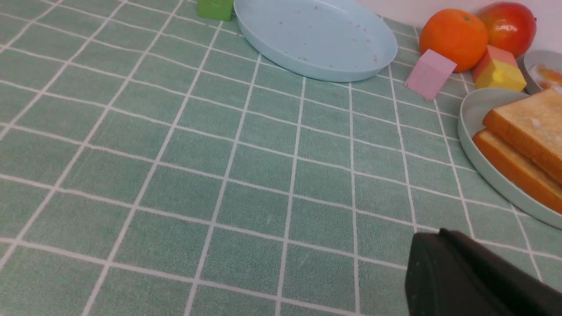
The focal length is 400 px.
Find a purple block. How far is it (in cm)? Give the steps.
Pixel: (434, 68)
Edge pixels: (415, 65), (444, 83)
Size in the image = sqrt((444 - 415)^2 + (83 - 65)^2) = 34 px
Actual size ≈ 3.5 cm
Depth = focal length * actual size / size in the image = 400 * 3.5 / 34 = 41.2 cm
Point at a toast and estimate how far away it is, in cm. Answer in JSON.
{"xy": [512, 163], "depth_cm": 35.2}
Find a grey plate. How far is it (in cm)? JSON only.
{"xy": [483, 100], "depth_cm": 42.7}
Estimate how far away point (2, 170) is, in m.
0.243
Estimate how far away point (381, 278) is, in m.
0.264
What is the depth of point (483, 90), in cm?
42.5
